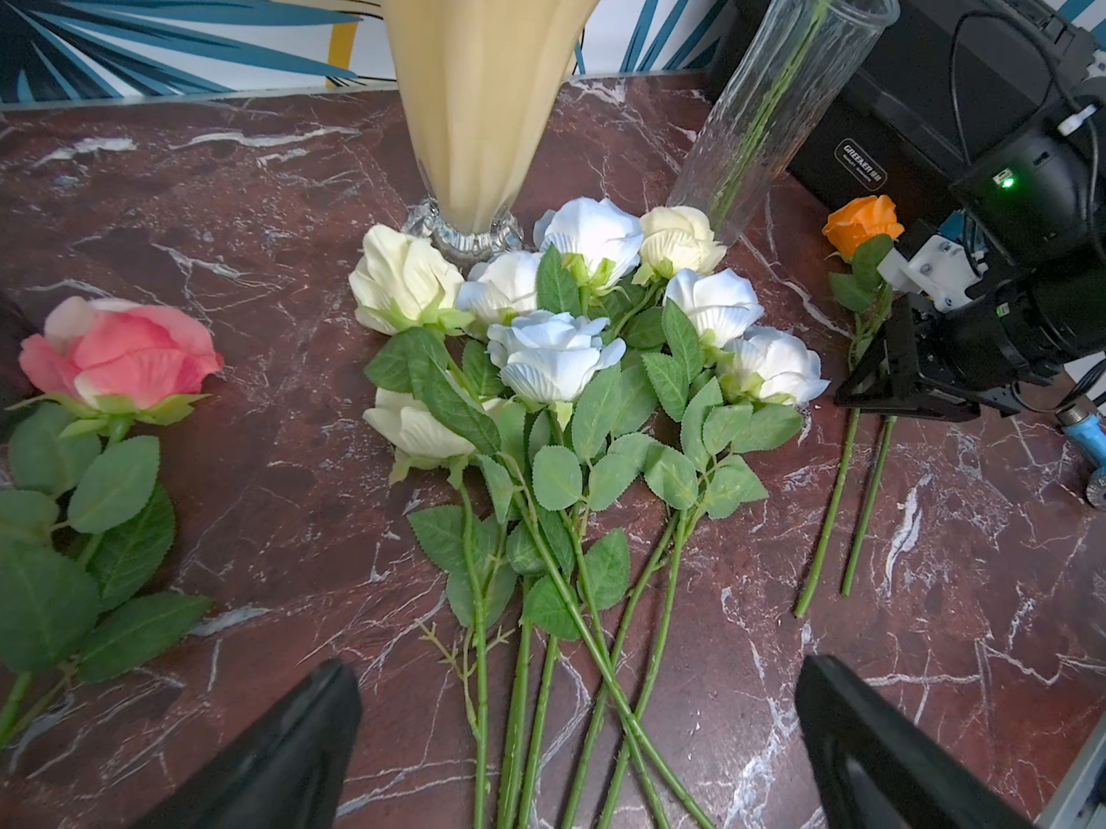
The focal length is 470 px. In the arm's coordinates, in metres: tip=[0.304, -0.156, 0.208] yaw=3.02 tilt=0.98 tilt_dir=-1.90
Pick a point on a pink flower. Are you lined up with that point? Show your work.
Pink flower: pixel (115, 347)
Spot straight below the gripper: (480, 675)
Gap right in the picture ~ -0.199 m
Gap up in the picture ~ 0.140 m
Picture right, in the arm's axes = (cos(yaw), sin(yaw)) = (cos(3.02), sin(3.02)) = (-0.993, 0.121)
Picture up, in the arm's axes = (-sin(yaw), cos(yaw)) = (-0.121, -0.993)
Move = gap right * picture right + gap up * picture up = -0.199 * (-0.993, 0.121) + 0.140 * (-0.121, -0.993) = (0.181, -0.163) m
Target = tip + move = (0.304, -0.156) + (0.181, -0.163) = (0.485, -0.319) m
Length of the move = sqrt(0.181**2 + (-0.163)**2) = 0.244 m
Lined up (within 0.02 m)? 0.244 >= 0.02, so no
